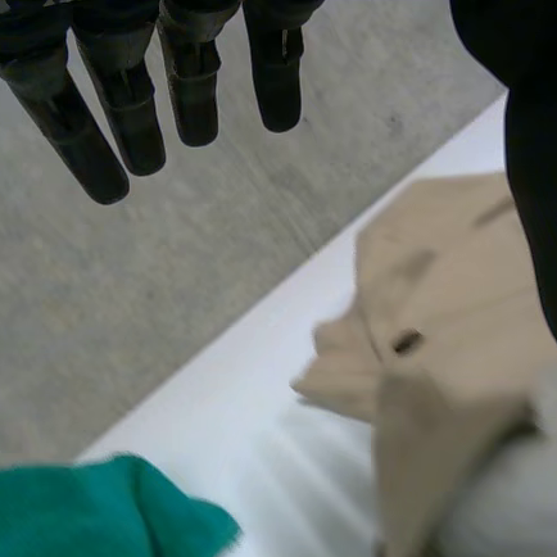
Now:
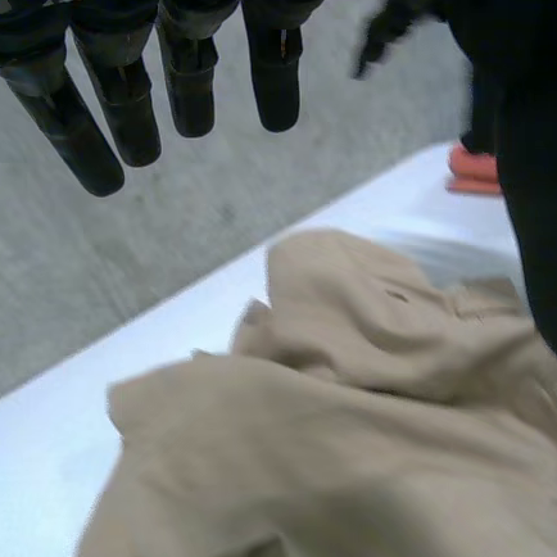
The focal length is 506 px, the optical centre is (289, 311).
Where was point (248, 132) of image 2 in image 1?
[400, 30]
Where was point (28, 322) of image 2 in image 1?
[219, 266]
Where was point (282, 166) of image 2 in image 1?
[443, 62]
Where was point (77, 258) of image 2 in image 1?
[256, 192]
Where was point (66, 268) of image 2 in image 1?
[246, 204]
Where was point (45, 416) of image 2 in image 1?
[264, 341]
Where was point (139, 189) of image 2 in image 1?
[304, 109]
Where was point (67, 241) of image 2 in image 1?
[244, 175]
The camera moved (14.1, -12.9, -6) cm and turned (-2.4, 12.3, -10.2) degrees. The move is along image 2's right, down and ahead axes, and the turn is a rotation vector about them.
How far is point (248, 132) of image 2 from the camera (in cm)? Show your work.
Same point in image 1: (400, 30)
Lens distortion: small
Without the rotation = (400, 30) rotated by (2.4, -12.3, 10.2) degrees = (340, 26)
Disparity in y = 26 − 132 = -106 px
Pixels from centre = 26 − 311 = -285 px
Depth = (focal length × move down − pixels from centre × move ahead) / disparity = (506 × (-12.9) − (-285) × (-6)) / (-106) = (-6527.4 − 1710) / (-106) = -8237.4 / (-106) = 77.7 cm
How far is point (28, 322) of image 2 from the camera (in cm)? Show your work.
Same point in image 1: (219, 266)
Lens distortion: small
Without the rotation = (219, 266) rotated by (2.4, -12.3, 10.2) degrees = (115, 219)
Disparity in y = 219 − 322 = -103 px
Pixels from centre = 219 − 311 = -92 px
Depth = (focal length × move down − pixels from centre × move ahead) / disparity = (506 × (-12.9) − (-92) × (-6)) / (-103) = (-6527.4 − 552) / (-103) = -7079.4 / (-103) = 68.7 cm
